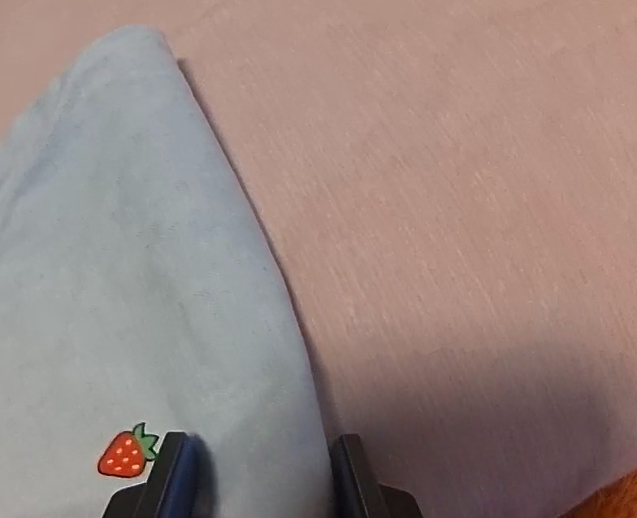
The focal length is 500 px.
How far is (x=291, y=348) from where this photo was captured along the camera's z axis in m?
0.120

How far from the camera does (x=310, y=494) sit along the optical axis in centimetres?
10.2

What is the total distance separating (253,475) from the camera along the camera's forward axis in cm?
10.5

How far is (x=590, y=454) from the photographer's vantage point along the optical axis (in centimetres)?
9.9

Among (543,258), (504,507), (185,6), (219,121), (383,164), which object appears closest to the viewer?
(504,507)

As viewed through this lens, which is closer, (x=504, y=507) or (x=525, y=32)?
(x=504, y=507)

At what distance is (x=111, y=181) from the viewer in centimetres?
14.9

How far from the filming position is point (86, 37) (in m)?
0.230

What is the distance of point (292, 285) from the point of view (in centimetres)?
13.4

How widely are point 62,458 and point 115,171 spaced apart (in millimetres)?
89

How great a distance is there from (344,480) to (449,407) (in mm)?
34

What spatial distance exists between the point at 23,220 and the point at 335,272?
0.114 meters

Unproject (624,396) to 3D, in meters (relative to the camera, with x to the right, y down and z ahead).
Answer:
(0.075, 0.030, 0.102)

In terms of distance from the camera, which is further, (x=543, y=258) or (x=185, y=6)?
(x=185, y=6)

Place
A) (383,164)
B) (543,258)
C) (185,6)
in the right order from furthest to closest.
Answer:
(185,6) → (383,164) → (543,258)

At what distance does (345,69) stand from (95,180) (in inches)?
3.59

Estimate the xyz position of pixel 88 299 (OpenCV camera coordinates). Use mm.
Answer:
(-69, 11, 140)

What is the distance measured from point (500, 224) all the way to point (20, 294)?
15.0cm

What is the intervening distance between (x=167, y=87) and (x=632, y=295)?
0.152 m

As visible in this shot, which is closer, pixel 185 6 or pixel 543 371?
pixel 543 371

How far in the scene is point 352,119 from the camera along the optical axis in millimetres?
153

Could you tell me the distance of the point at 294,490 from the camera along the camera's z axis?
0.102 meters

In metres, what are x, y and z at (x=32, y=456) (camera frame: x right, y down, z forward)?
(-0.083, 0.056, 0.121)
